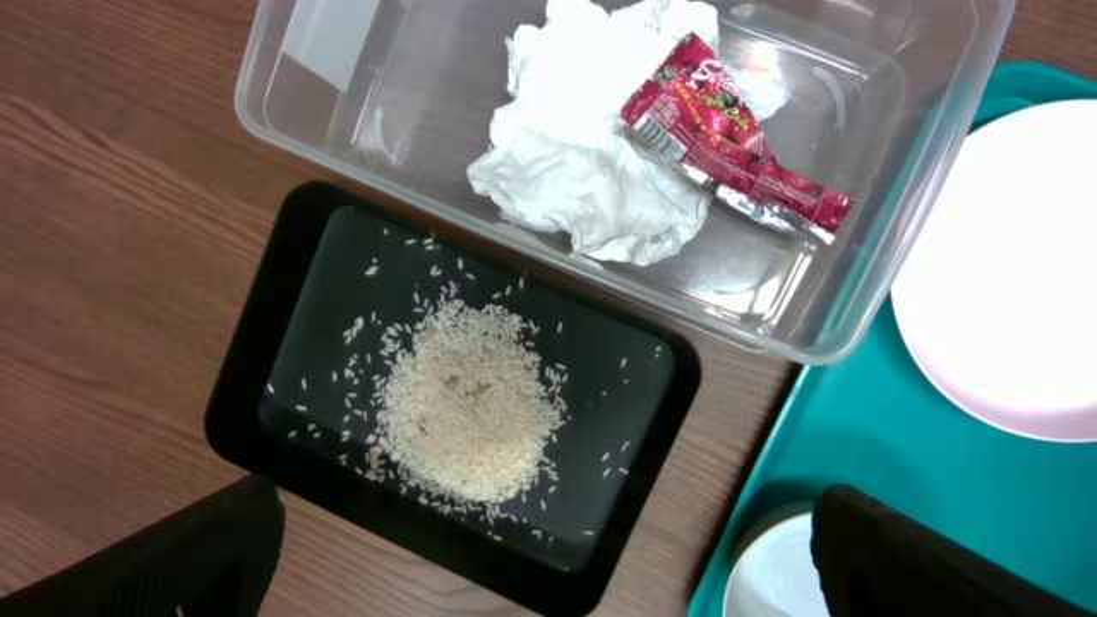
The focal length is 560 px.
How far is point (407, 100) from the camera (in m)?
0.362
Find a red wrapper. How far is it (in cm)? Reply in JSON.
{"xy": [688, 112], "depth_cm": 31.3}
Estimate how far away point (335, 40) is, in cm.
31.5
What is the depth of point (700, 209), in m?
0.330
